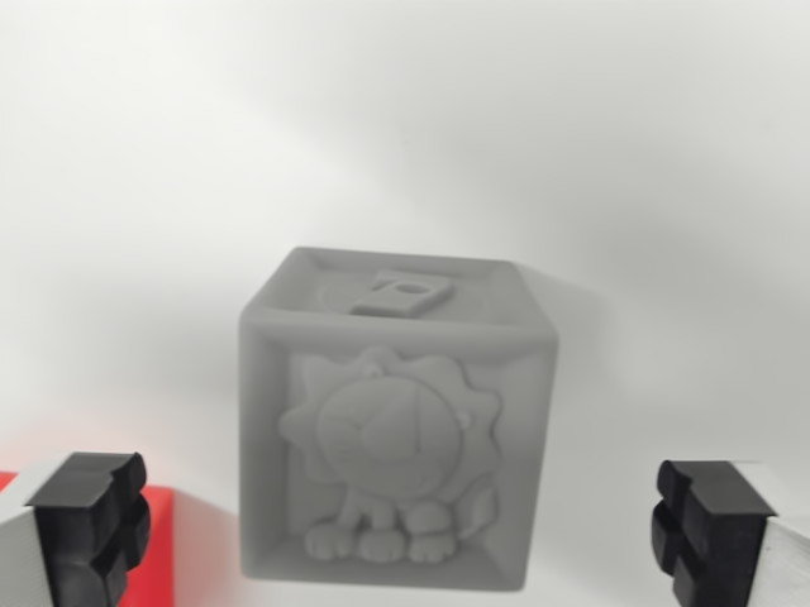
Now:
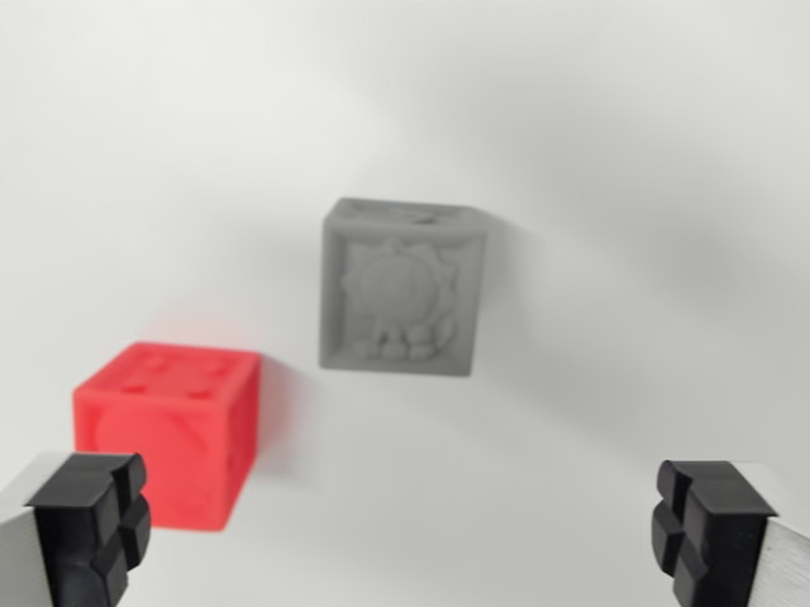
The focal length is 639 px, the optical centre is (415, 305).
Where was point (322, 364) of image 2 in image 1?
[245, 571]
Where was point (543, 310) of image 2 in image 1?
[625, 424]
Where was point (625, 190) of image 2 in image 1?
[769, 234]
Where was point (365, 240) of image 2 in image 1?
[323, 351]
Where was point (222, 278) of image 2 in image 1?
[105, 377]
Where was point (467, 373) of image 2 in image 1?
[518, 586]
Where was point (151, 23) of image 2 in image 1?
out of view
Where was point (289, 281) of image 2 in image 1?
[214, 380]
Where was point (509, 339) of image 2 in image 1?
[569, 468]
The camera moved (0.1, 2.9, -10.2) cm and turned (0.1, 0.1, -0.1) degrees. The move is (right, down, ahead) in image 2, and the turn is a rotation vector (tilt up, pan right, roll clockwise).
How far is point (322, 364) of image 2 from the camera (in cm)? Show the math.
In image 1: (245, 571)
Lens distortion: small
Corrected for the turn = (245, 571) rotated by (-0.1, -0.1, 0.1) degrees = (243, 572)
Parallax in y = 572 - 364 = 208 px
Pixels from centre = 572 - 305 = 267 px
Depth = (focal length * move down - pixels from centre * move ahead) / parallax = (639 * 2.9 - 267 * (-10.2)) / 208 = (1853.1 - (-2723.4)) / 208 = 4576.5 / 208 = 22.0 cm
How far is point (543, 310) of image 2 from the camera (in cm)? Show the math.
In image 1: (625, 424)
Lens distortion: small
Corrected for the turn = (625, 424) rotated by (-0.1, -0.1, 0.1) degrees = (624, 425)
Parallax in y = 425 - 310 = 115 px
Pixels from centre = 425 - 305 = 120 px
Depth = (focal length * move down - pixels from centre * move ahead) / parallax = (639 * 2.9 - 120 * (-10.2)) / 115 = (1853.1 - (-1224)) / 115 = 3077.1 / 115 = 26.8 cm
